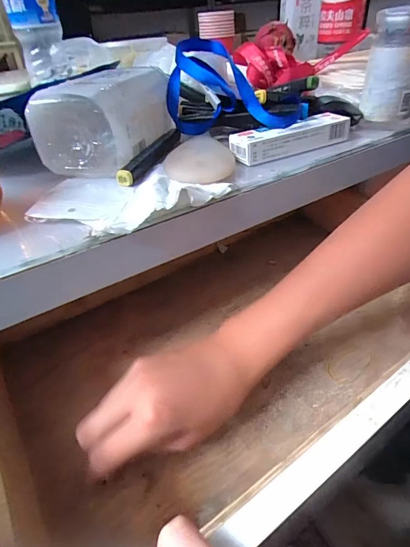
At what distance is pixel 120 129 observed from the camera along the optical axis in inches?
11.57

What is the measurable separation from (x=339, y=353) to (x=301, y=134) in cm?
22.6

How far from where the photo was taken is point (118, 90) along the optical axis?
0.964ft

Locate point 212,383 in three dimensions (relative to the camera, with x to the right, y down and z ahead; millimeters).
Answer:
(5, 80, 251)

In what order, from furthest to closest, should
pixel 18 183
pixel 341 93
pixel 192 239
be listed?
pixel 341 93 > pixel 18 183 > pixel 192 239

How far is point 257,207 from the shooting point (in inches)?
12.50

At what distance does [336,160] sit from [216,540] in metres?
0.33

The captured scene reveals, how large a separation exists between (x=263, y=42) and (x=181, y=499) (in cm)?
78.7

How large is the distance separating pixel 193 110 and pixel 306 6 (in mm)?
584

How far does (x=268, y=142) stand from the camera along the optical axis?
325 millimetres

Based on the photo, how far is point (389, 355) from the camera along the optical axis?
361 millimetres

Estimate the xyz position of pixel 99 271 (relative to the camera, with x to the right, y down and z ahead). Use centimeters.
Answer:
(-7.9, -0.2, 25.9)

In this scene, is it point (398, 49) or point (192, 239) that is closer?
point (192, 239)

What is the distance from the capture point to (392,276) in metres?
0.25

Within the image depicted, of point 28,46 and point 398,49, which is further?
point 28,46

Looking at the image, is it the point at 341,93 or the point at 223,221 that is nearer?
the point at 223,221

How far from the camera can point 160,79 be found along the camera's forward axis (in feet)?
1.20

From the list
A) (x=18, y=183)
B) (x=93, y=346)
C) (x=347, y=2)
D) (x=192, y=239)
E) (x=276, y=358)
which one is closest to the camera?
(x=276, y=358)

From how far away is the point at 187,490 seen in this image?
0.27 meters

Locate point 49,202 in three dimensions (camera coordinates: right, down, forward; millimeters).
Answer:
(-119, -54, 263)

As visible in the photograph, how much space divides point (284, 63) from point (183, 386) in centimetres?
42.3

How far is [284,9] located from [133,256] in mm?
783

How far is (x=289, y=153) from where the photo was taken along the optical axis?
0.34m
